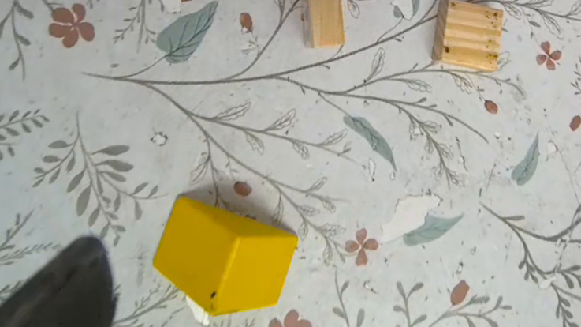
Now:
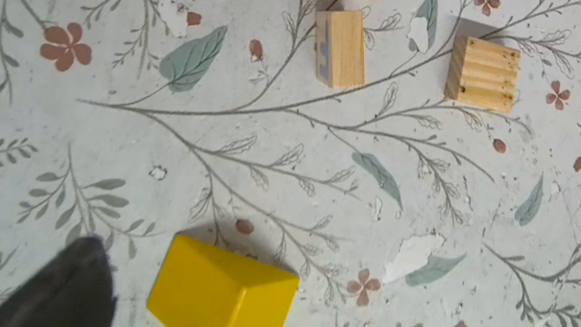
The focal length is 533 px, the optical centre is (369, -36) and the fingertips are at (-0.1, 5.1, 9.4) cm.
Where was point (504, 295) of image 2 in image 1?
[506, 255]
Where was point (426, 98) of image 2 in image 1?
[413, 62]
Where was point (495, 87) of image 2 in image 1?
[479, 46]
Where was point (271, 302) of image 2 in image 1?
[268, 256]
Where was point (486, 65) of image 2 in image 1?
[468, 26]
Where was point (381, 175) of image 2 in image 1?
[373, 138]
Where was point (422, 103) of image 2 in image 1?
[410, 67]
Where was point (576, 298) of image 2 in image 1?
out of view
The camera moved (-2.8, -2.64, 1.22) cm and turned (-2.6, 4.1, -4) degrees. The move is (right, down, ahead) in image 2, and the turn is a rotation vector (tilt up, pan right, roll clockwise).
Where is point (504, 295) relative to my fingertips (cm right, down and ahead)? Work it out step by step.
Same point in image 1: (506, 255)
Lens distortion: small
With the camera's turn undone = (506, 255) rotated by (2.6, -4.1, 4) degrees = (444, 228)
Shift in y = 228 - 295 = -67 px
Pixels from centre = 228 - (-36) = 264 px
Depth = (focal length · move down - pixels from centre · move ahead) / shift = (533 · (-2.64) - 264 · 1.22) / (-67) = (-1407.12 - 322.08) / (-67) = -1729.2 / (-67) = 25.8 cm
Right of the camera ≈ 6.7 cm
Down from the camera ≈ 15.1 cm
From the fingertips = (right, down, depth) - fingertips = (6.7, 15.1, 25.8) - (-0.1, 5.1, 9.4) = (6.8, 10.0, 16.4) cm
Is that point where the fingertips would close? no
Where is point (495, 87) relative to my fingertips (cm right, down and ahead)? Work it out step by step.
Same point in image 1: (479, 46)
Lens distortion: small
With the camera's turn undone = (479, 46) rotated by (2.6, -4.1, 4) degrees = (434, 27)
Shift in x = 434 - 495 = -61 px
Pixels from centre = 434 - 369 = 65 px
Depth = (focal length · move right - pixels from centre · move ahead) / shift = (533 · (-2.8) - 65 · 1.22) / (-61) = (-1492.4 - 79.3) / (-61) = -1571.7 / (-61) = 25.8 cm
Right of the camera ≈ 6.1 cm
Down from the camera ≈ 5.6 cm
From the fingertips = (right, down, depth) - fingertips = (6.1, 5.6, 25.8) - (-0.1, 5.1, 9.4) = (6.2, 0.5, 16.4) cm
Is that point where the fingertips would close? no
